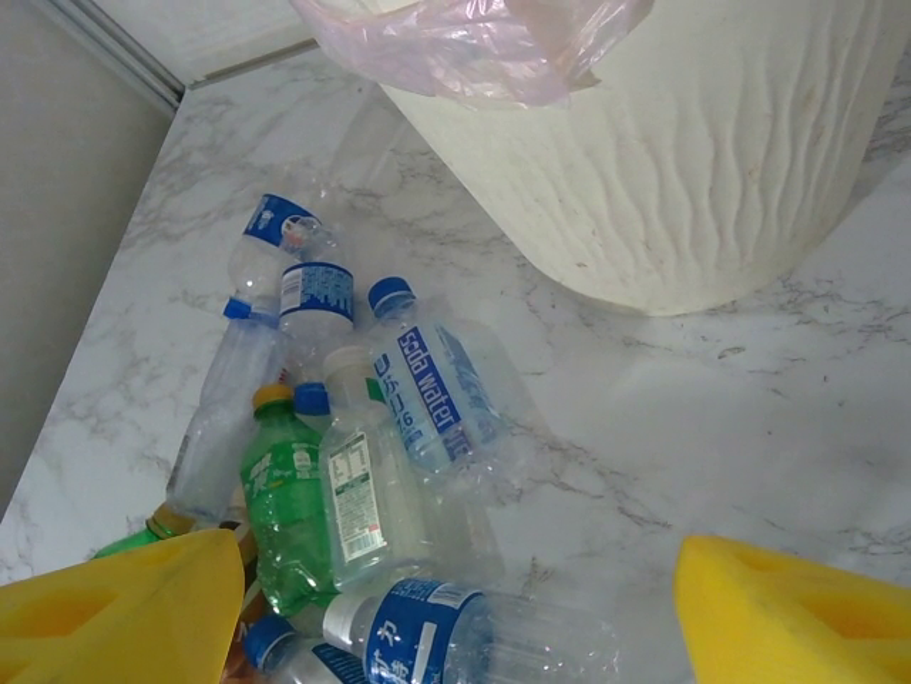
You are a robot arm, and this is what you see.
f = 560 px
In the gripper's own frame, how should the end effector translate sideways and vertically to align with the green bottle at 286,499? 111 mm left, 168 mm down
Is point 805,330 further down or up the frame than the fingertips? up
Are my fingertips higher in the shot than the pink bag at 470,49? no
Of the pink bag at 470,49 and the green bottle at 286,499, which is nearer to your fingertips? the pink bag
